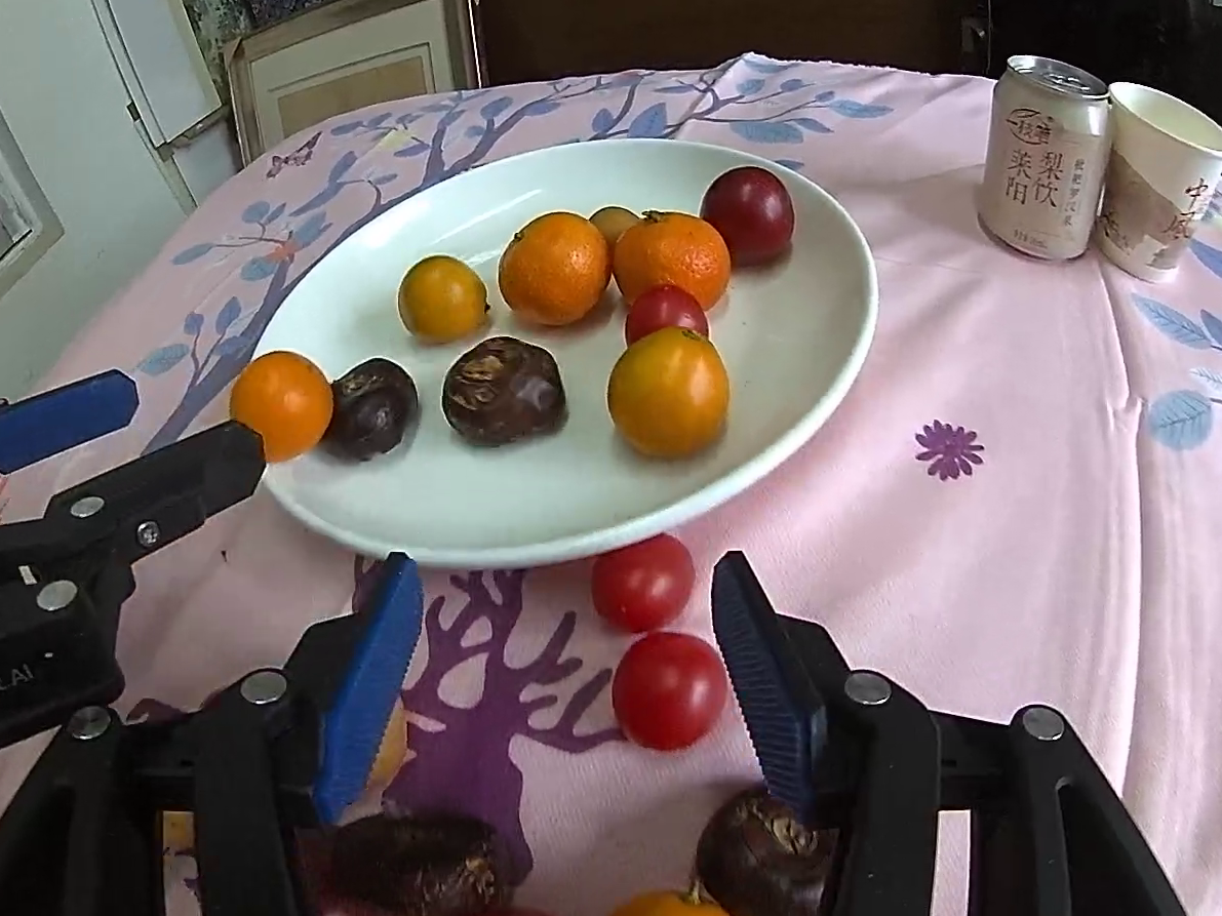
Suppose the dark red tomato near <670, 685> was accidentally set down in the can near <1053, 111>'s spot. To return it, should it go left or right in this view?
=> left
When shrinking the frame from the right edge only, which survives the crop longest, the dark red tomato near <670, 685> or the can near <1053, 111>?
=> the dark red tomato
